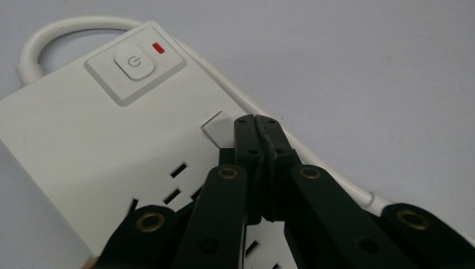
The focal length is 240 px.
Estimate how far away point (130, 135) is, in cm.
10.5
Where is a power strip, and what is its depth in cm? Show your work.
Position in the image: (115, 128)
Endpoints: (37, 184), (216, 83)
Size in pixels = sqrt((216 - 37)**2 + (184 - 83)**2) = 206 px
Actual size ~ 8.5 cm
Depth = focal length * actual size / size in pixels = 240 * 8.5 / 206 = 9.9 cm
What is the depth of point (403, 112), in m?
0.17
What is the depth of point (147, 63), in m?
0.12
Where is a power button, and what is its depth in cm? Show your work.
Position in the image: (132, 59)
Endpoints: (124, 71), (143, 53)
Size in pixels = sqrt((143 - 124)**2 + (71 - 53)**2) = 26 px
Actual size ~ 1.2 cm
Depth = focal length * actual size / size in pixels = 240 * 1.2 / 26 = 11.1 cm
